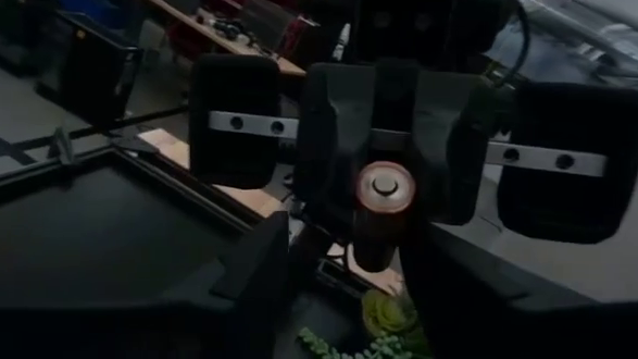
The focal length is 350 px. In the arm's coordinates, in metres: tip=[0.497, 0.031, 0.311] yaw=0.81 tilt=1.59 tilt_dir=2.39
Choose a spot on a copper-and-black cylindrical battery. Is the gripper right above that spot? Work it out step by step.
Copper-and-black cylindrical battery: pixel (378, 212)
Spot straight below the gripper: below the picture
Offset right in the picture ≈ 0.000 m
Offset up in the picture ≈ -0.020 m (measured parallel to the ground, though from here the point appears above the landing spot)
Picture right, in the arm's axes = (cos(yaw), sin(yaw)) = (cos(0.81), sin(0.81)) = (0.689, 0.724)
Picture up, in the arm's axes = (-sin(yaw), cos(yaw)) = (-0.724, 0.689)
Move = offset right · picture right + offset up · picture up = 0.000 · (0.689, 0.724) + (-0.020) · (-0.724, 0.689) = (0.014, -0.014) m
New position = tip + move = (0.497, 0.031) + (0.014, -0.014) = (0.511, 0.017) m
Distance to move = √(0.014² + (-0.014)²) = 0.01980 m
Lined up (within 0.02 m)? 0.01980 < 0.02, so yes
